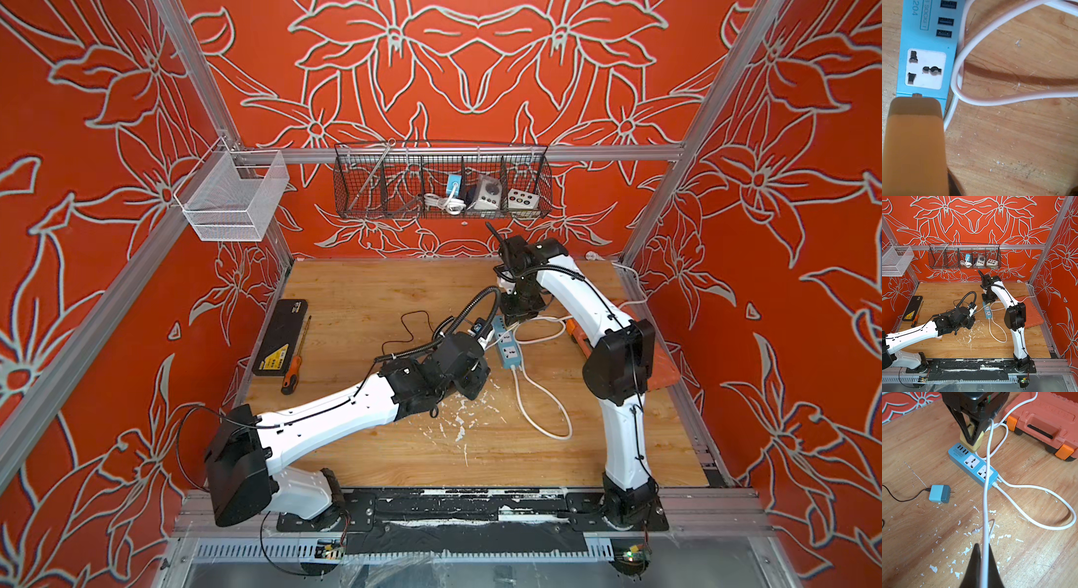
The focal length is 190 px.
The blue plastic power strip @ (930, 4) lies at roughly 0.15 metres from the camera.
Measured from the camera, the yellow block-shaped plastic charger @ (913, 145) is 0.08 metres away.
Relative to the camera, the tabletop @ (1017, 175) sits at a depth of 0.29 metres.
The camera is separated from the spot at pixel (1077, 28) by 0.22 metres.
The z-distance from the camera to the spot at pixel (1072, 21) is 0.22 metres.
